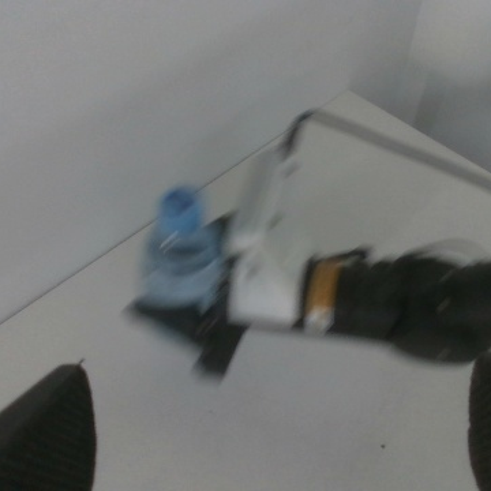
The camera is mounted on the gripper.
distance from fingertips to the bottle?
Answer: 31.9 centimetres
